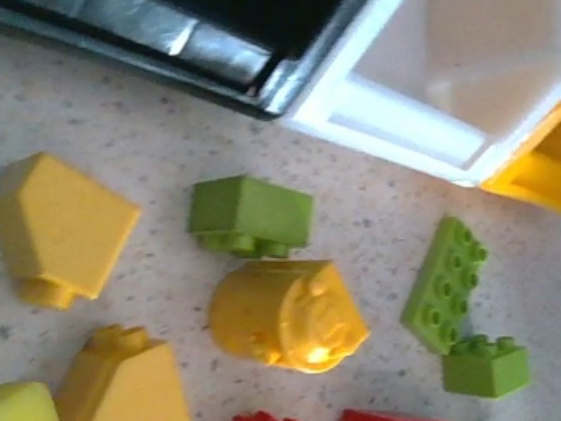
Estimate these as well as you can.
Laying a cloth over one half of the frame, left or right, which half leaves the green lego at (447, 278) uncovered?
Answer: Left
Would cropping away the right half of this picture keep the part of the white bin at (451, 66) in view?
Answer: No
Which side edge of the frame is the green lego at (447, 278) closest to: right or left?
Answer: Right
